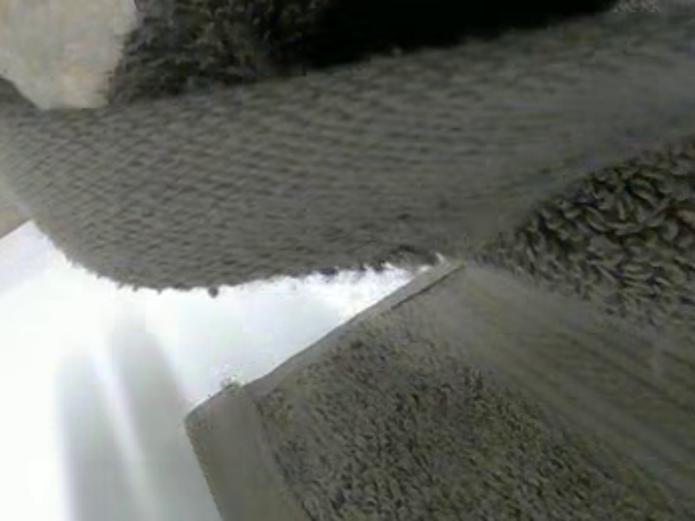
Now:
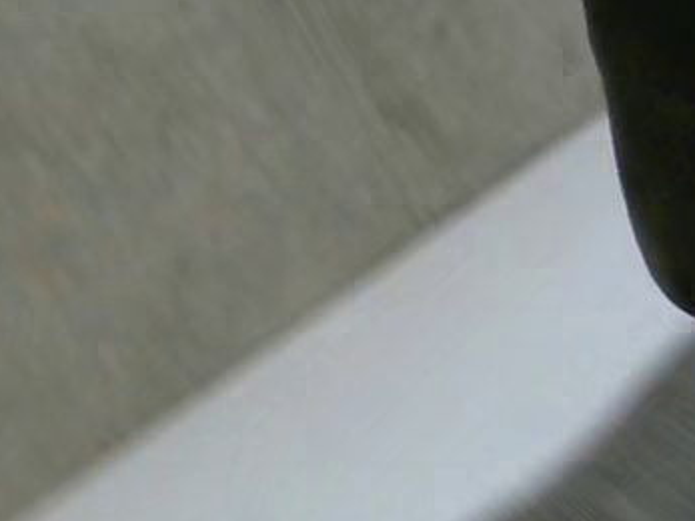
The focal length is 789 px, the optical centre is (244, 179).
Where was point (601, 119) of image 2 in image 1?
out of view
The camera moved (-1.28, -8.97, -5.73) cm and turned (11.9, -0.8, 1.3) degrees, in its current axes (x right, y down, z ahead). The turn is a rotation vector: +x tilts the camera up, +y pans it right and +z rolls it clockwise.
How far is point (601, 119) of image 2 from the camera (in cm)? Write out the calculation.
Match in image 1: out of view, so can't triangulate
Depth ≈ 73.8 cm
